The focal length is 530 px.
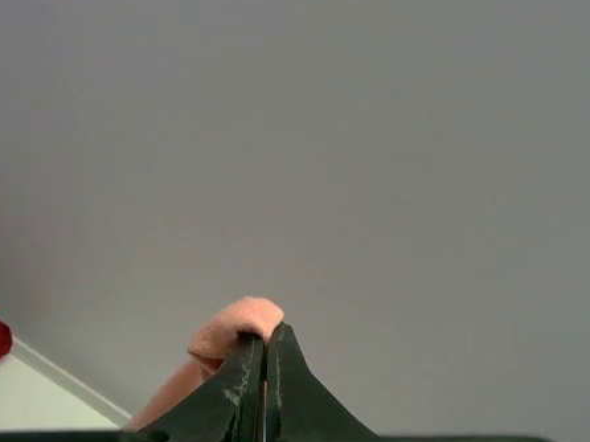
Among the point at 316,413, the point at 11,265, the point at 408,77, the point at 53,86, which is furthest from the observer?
the point at 11,265

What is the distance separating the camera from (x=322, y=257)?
0.756 meters

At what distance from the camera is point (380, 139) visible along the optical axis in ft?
2.295

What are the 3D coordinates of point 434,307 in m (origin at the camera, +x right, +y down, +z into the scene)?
(0.201, 0.126, 0.751)

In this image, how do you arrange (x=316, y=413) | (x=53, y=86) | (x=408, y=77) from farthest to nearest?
(x=53, y=86)
(x=408, y=77)
(x=316, y=413)

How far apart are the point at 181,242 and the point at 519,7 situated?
0.538 m

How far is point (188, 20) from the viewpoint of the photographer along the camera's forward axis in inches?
27.43

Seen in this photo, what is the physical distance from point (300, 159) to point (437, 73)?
20.4 centimetres

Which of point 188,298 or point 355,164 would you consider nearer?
point 355,164

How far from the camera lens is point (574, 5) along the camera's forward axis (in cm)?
62.7

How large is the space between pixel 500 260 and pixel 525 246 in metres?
0.036

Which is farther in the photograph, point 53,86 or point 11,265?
point 11,265

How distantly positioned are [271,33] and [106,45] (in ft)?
0.748

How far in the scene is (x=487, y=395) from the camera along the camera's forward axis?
77.7 centimetres

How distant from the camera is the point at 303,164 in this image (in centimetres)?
72.4

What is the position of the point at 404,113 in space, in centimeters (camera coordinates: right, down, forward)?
(14.0, -13.7, 68.6)

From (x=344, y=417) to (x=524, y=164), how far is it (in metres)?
0.673

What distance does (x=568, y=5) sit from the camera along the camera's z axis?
0.628 metres

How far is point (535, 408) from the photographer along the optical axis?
0.772 m

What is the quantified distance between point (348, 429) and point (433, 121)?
653 mm

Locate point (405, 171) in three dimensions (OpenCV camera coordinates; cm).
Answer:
(14.7, -6.5, 70.5)

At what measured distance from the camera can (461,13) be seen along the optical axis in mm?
646

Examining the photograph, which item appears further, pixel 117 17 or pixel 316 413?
pixel 117 17
